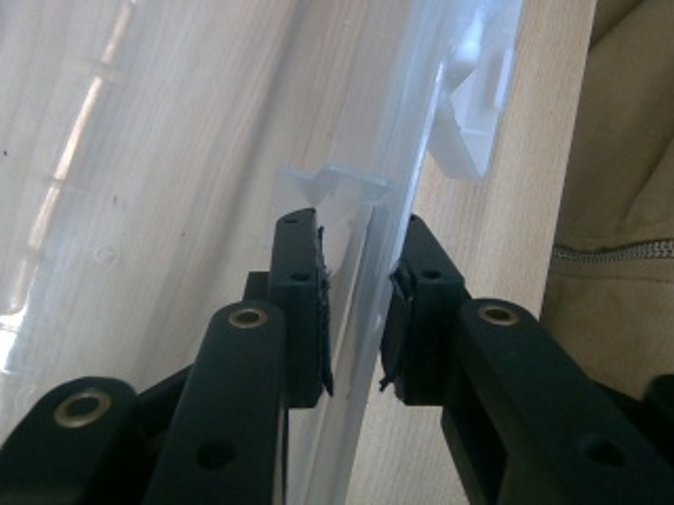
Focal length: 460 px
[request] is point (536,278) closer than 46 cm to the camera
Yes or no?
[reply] Yes.
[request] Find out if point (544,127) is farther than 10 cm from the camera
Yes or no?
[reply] Yes.
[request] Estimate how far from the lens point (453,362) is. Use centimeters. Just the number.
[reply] 7.9
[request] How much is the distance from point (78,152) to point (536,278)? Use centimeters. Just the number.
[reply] 18.6
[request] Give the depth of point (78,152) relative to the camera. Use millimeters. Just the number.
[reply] 164
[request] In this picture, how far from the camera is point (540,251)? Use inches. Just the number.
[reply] 7.7
